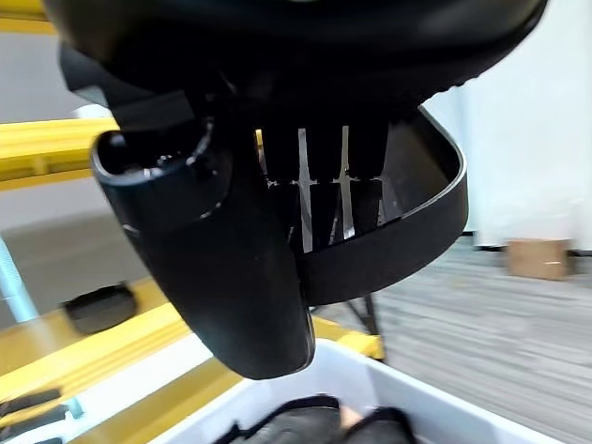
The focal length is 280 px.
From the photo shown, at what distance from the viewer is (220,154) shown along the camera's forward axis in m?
0.062

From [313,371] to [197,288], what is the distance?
565 millimetres

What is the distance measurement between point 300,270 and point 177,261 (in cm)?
3.8

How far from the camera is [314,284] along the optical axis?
3.67 inches

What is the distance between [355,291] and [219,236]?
5.2 cm

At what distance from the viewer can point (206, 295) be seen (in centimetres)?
7.4

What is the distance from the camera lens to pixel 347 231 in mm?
118

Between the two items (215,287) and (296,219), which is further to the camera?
(296,219)

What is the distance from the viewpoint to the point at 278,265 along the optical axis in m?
0.079

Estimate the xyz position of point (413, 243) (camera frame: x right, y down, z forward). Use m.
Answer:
(0.038, 0.007, 0.092)

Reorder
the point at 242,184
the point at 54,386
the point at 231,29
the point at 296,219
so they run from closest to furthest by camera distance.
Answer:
the point at 231,29 → the point at 242,184 → the point at 296,219 → the point at 54,386

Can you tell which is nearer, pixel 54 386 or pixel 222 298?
pixel 222 298

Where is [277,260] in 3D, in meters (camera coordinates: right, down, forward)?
(-0.005, 0.011, 0.078)

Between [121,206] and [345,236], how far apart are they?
81 millimetres

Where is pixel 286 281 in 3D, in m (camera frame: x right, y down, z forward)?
(-0.003, 0.017, 0.082)

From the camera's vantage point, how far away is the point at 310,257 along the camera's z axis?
8.9 centimetres

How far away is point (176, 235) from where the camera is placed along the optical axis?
66 mm

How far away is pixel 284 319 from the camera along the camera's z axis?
0.278 feet

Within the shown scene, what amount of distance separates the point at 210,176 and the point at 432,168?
10.4 centimetres

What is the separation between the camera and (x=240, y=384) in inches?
18.97

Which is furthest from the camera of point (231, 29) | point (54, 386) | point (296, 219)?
point (54, 386)

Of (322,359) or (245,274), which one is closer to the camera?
(245,274)

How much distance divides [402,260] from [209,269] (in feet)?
0.203
